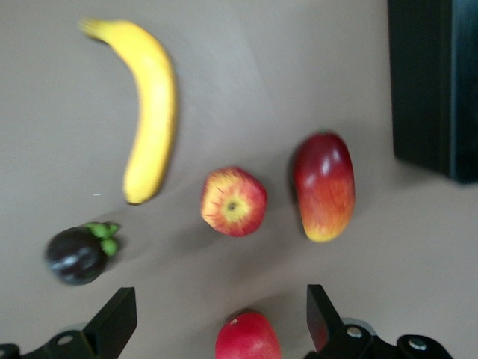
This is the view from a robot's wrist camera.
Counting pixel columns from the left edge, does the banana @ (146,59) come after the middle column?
no
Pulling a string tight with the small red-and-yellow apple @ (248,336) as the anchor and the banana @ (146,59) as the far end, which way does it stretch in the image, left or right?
left
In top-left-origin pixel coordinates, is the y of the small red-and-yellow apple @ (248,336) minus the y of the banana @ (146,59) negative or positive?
positive
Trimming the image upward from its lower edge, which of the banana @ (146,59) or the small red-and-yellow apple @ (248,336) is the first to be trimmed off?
the small red-and-yellow apple
